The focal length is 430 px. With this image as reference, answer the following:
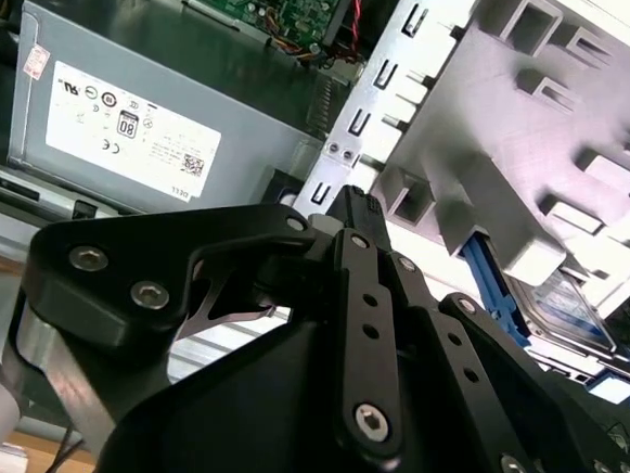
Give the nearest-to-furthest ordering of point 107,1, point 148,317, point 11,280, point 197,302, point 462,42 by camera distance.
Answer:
point 148,317
point 197,302
point 107,1
point 462,42
point 11,280

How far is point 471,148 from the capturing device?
356 millimetres

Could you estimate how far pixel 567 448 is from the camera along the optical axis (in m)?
0.080

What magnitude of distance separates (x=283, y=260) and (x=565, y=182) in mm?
347

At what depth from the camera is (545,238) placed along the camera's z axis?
24.5 cm

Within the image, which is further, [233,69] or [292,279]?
[233,69]

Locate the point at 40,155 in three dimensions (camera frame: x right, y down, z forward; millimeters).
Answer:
(-136, -40, 213)

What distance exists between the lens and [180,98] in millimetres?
196

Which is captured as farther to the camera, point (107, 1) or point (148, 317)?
point (107, 1)

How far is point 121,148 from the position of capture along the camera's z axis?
0.687 ft

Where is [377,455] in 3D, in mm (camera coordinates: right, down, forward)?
(9, 30, 59)

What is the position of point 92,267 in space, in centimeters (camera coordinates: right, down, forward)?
(-3.8, 0.5, 7.4)

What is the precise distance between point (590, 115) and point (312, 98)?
0.236 metres

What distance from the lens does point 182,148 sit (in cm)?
20.8

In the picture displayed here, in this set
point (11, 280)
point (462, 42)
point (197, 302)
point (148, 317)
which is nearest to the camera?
point (148, 317)

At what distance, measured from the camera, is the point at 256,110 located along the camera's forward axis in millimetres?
197

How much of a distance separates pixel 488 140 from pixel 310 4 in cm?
17.7

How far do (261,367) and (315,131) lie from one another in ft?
0.497

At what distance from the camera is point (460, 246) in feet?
1.179

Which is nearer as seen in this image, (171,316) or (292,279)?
(171,316)

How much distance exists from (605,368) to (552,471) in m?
0.246

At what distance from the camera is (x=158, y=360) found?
0.075 meters

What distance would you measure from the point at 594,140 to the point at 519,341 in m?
0.198
